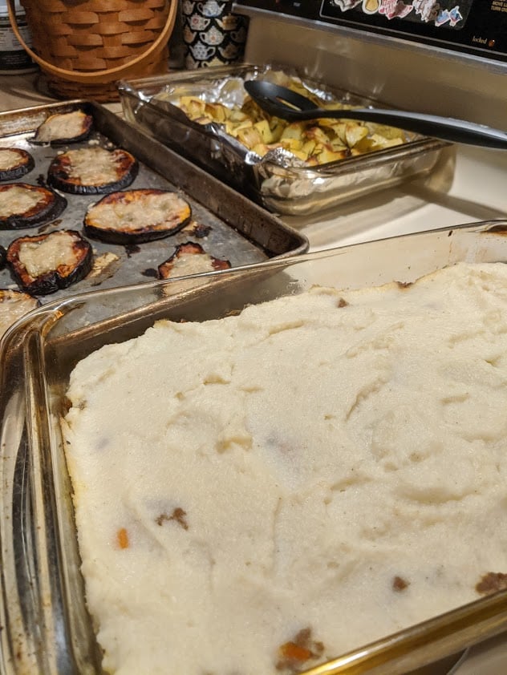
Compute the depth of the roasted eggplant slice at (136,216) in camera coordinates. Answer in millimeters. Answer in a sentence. The roasted eggplant slice at (136,216) lies at roughly 757 mm from the camera.
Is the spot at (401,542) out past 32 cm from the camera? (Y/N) Y
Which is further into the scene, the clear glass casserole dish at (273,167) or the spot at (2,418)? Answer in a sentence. Of the two, the clear glass casserole dish at (273,167) and the spot at (2,418), the farther is the clear glass casserole dish at (273,167).
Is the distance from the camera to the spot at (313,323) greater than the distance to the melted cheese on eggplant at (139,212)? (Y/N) N
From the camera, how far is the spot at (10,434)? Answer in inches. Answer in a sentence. The spot at (10,434) appears at a camera distance of 18.5 in.
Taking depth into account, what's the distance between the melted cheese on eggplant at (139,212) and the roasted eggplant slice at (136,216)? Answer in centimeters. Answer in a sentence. The actual distance between the melted cheese on eggplant at (139,212) and the roasted eggplant slice at (136,216) is close to 0.7 cm.
